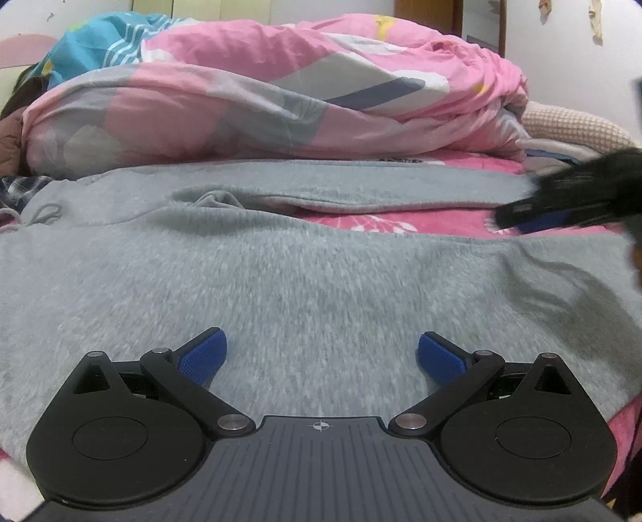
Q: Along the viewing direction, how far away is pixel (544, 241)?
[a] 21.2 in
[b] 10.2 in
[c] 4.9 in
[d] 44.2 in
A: b
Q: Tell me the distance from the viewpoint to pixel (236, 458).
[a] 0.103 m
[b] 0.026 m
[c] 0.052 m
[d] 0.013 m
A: c
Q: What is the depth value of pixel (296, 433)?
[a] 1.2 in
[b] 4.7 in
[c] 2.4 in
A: c
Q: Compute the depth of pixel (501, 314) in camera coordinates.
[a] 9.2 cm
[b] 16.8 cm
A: b
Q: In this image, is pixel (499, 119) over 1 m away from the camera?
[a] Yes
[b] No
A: b
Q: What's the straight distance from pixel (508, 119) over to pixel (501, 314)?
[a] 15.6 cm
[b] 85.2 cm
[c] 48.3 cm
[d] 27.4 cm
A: b
